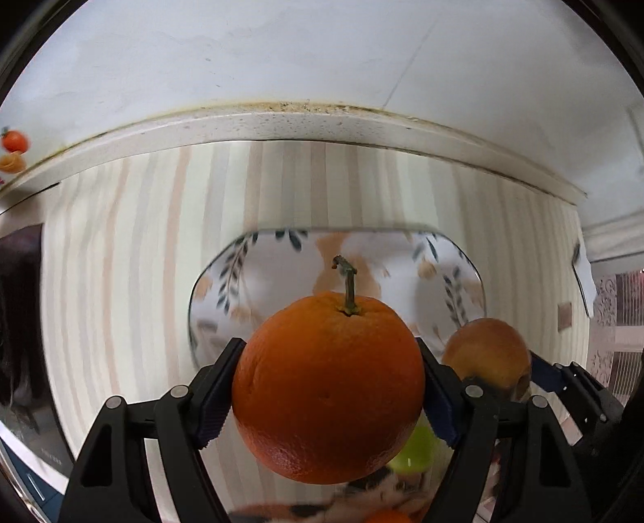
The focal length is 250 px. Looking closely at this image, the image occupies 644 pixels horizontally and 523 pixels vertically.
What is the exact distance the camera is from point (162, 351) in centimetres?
19.5

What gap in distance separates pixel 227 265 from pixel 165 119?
166mm

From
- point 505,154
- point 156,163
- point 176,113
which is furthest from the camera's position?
point 505,154

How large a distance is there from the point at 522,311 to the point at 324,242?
11.75 inches

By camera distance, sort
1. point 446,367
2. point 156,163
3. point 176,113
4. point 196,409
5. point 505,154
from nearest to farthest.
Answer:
point 196,409 → point 446,367 → point 176,113 → point 156,163 → point 505,154

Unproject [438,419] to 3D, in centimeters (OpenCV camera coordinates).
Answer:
(4.1, 5.5, 6.7)

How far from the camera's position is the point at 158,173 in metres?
0.222

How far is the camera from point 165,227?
0.215m

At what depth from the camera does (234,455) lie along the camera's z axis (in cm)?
18.5

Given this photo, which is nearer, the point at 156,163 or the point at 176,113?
the point at 176,113

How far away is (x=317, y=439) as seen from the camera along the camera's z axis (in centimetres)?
6.2

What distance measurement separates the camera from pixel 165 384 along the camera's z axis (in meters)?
0.189

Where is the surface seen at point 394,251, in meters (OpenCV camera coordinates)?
(0.069, -0.010, 0.232)

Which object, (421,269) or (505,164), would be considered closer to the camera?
(421,269)

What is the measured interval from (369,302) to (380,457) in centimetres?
6.0

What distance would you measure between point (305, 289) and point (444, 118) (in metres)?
0.234

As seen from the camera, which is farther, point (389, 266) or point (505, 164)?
point (505, 164)

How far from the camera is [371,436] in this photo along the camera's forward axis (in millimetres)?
64

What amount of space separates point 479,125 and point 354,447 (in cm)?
31.8

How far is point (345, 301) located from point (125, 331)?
23.9cm

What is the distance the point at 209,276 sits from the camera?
0.215 m

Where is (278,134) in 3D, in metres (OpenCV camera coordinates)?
(-0.045, -0.130, 0.231)

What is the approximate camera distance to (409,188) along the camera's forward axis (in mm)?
263
